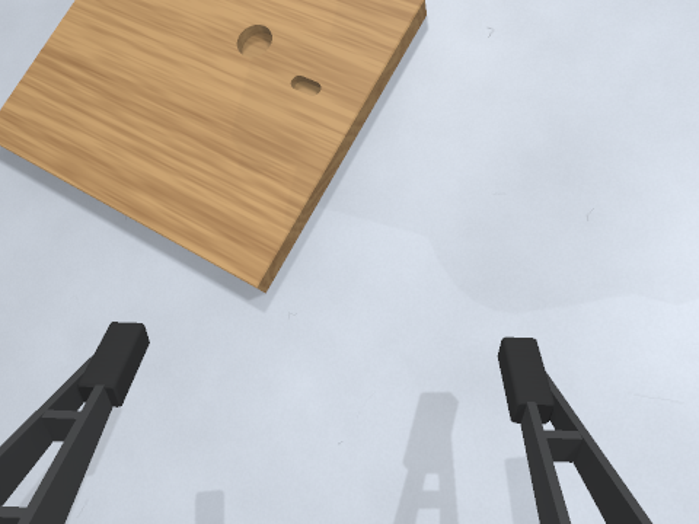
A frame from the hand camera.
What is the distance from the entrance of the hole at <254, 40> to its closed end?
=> about 5 mm
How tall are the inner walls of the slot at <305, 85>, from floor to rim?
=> about 4 mm
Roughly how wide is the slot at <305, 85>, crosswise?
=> about 5 mm
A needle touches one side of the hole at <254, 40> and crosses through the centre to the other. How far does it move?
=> about 13 mm
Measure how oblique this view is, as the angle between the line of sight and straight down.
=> about 19 degrees
